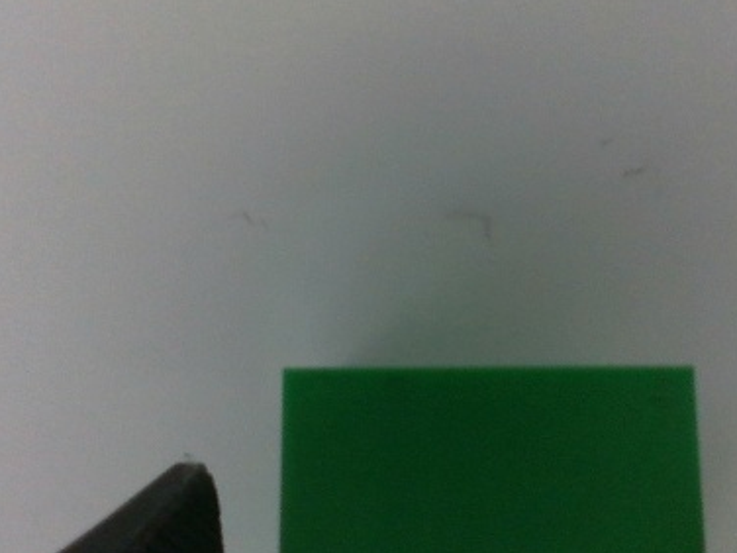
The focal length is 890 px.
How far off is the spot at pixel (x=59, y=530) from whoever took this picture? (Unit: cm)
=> 17.0
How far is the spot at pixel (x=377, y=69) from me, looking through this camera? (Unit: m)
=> 0.172
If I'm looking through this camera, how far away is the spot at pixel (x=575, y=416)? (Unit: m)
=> 0.116
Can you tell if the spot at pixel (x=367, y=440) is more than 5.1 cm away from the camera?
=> yes
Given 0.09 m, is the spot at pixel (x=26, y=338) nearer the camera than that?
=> no
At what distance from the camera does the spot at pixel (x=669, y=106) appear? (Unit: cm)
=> 17.0
